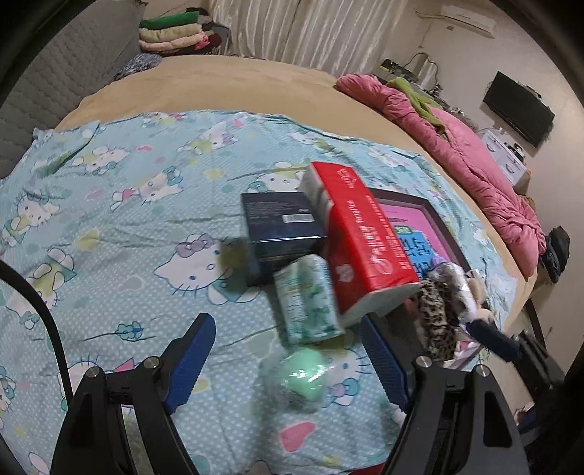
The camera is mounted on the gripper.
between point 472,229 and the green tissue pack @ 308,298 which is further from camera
Farther: point 472,229
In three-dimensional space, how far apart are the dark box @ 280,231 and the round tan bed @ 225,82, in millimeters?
Estimated: 756 mm.
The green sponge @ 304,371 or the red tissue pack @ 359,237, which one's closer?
Should be the green sponge.
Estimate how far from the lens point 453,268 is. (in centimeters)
The depth is 22 cm.
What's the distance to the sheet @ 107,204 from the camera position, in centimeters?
The sheet @ 107,204 sits about 24 cm away.
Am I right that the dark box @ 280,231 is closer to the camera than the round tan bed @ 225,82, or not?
Yes
